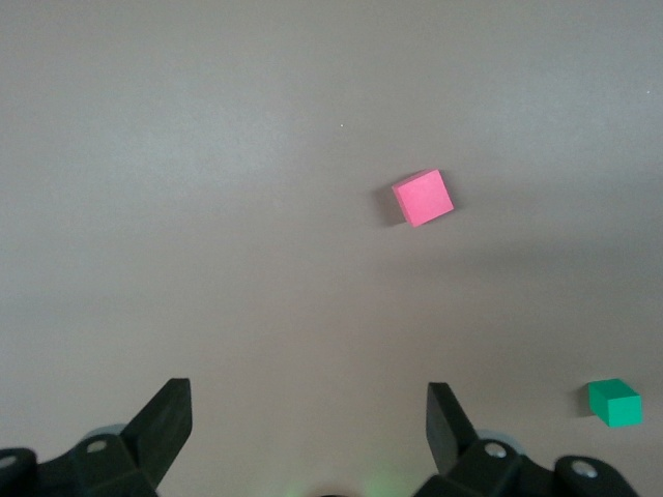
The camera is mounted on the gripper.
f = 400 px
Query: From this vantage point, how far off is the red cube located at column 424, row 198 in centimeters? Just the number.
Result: 54.1
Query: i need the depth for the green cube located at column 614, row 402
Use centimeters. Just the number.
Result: 60.7
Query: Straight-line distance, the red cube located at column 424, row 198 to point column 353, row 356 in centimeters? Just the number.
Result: 28.2
